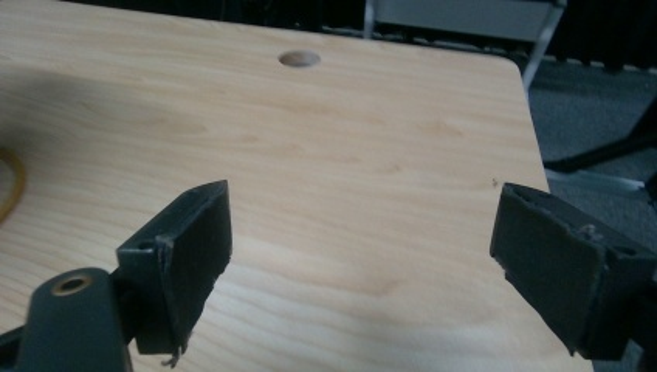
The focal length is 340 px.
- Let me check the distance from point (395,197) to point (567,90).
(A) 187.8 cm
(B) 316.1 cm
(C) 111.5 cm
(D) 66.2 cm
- A
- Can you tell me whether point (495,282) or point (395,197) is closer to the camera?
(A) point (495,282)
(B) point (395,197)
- A
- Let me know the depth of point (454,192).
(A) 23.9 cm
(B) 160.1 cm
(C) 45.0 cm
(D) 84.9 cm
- A
